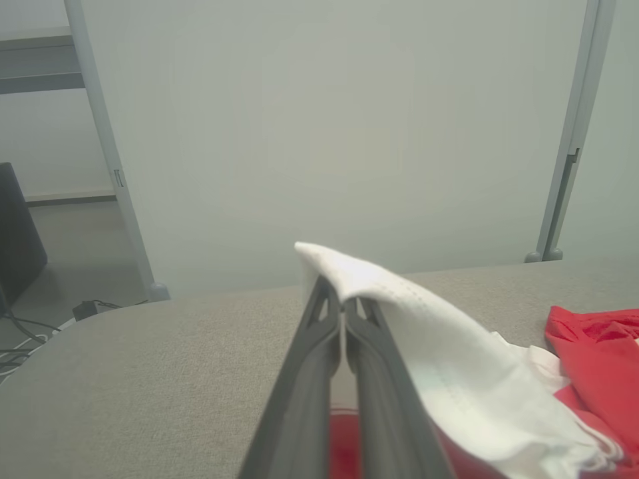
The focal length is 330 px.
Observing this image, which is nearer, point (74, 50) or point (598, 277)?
point (598, 277)

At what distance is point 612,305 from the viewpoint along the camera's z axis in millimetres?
361

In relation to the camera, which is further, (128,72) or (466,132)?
(466,132)

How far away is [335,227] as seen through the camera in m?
0.766

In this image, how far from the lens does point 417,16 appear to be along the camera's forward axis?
61.6 cm

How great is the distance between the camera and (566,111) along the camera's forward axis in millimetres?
694

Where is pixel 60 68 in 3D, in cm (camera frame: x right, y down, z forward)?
(-51.0, -33.7, 67.6)

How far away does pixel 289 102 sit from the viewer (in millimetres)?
661

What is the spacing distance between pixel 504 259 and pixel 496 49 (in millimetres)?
493

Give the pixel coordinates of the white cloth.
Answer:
(454, 372)

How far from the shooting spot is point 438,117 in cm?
68.7

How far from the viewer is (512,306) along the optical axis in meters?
0.377

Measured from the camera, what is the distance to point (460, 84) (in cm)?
66.4

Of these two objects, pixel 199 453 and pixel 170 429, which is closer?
pixel 199 453

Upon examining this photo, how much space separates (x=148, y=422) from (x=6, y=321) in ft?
4.155

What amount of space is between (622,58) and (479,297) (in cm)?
71.2

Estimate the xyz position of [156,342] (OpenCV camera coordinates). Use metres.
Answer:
(-0.184, 0.117, 0.379)

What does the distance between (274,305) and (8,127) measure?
3329 mm
